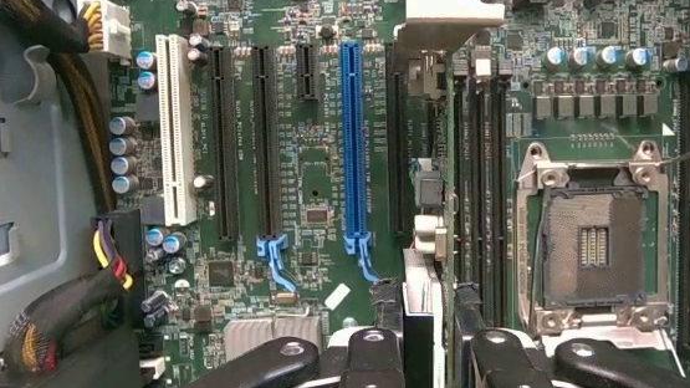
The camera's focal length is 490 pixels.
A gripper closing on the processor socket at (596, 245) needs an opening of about 3.0 in.
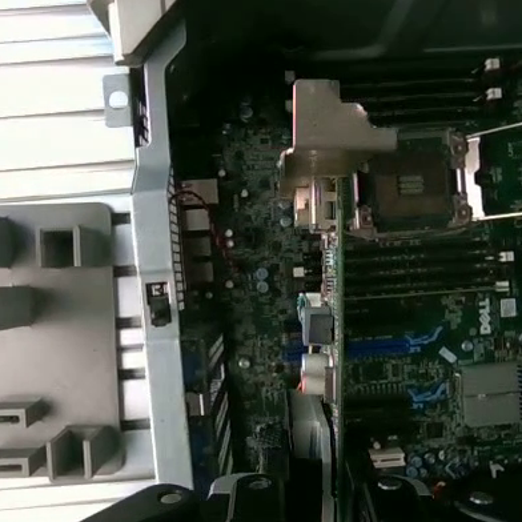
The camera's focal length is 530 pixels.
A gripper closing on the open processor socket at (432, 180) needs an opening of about 2.9 in.
